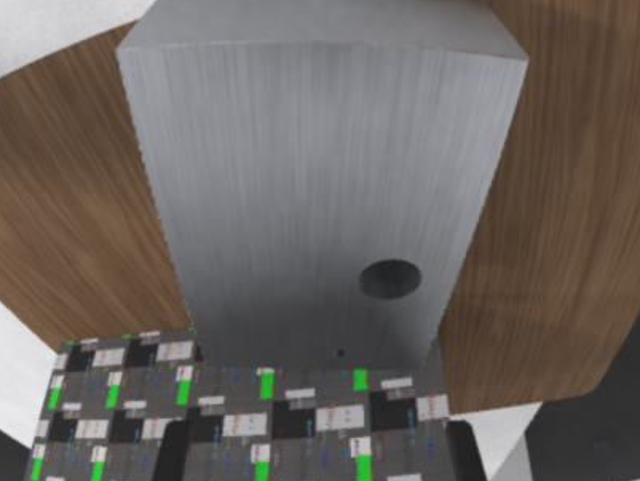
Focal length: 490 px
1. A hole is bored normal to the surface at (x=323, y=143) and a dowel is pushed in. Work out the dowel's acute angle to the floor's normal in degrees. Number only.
0
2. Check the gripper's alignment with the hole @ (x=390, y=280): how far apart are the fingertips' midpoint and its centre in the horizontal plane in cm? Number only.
3.5
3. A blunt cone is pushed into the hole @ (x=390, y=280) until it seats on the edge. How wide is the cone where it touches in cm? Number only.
2.1
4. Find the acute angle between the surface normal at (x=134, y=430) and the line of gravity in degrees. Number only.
90
